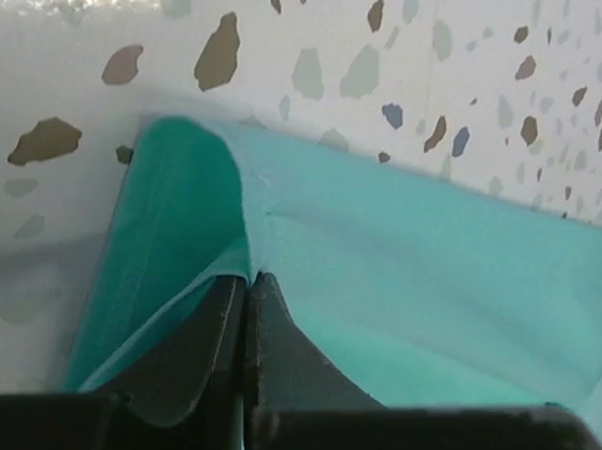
What's the distance to the surface at (448, 24) from the camera position? Report lengths in m. 0.247 m.
What is the direct line distance between the surface at (443, 353) and the surface at (380, 236)? Report lengths in m. 0.103 m.
Distance from camera to the surface at (296, 163): does it exceed 0.4 m? (yes/no) No.
Ranking the surface at (386, 197) and the surface at (323, 380) by distance from the camera, which comes out farther? The surface at (386, 197).
need distance the surface at (296, 163) to the surface at (448, 24)
Report lengths in m. 0.101 m.
checking depth order, the surface at (443, 353) or the surface at (507, 381) nearer the camera? The surface at (443, 353).
Can you tell how far the surface at (380, 236) is from the camera? Report lengths in m. 0.252 m.
